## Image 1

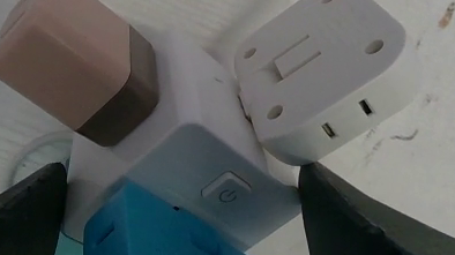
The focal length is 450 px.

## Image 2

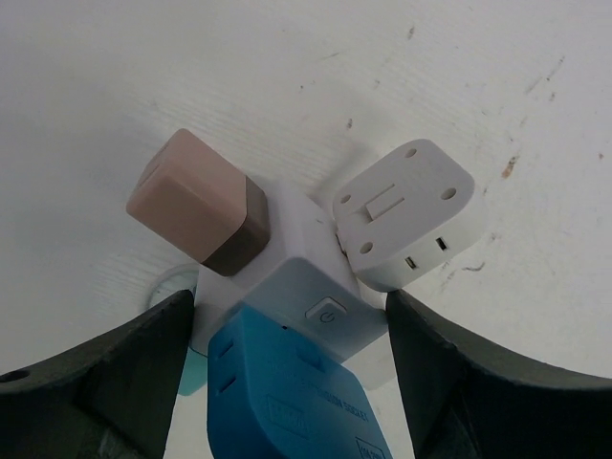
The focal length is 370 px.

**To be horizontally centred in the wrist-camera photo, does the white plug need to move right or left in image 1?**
Left

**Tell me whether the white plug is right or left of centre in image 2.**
Right

